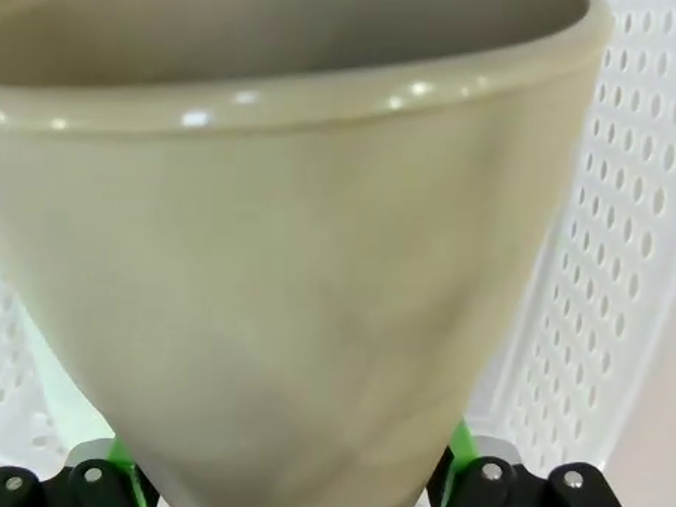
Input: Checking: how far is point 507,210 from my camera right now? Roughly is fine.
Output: The camera is 0.06 m from point 507,210.
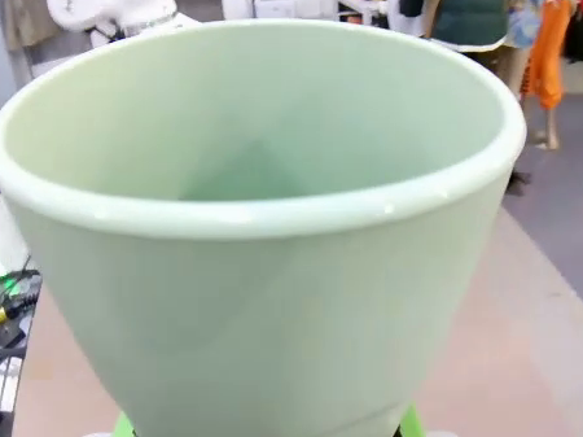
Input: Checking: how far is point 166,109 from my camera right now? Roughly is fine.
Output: The camera is 0.11 m from point 166,109.
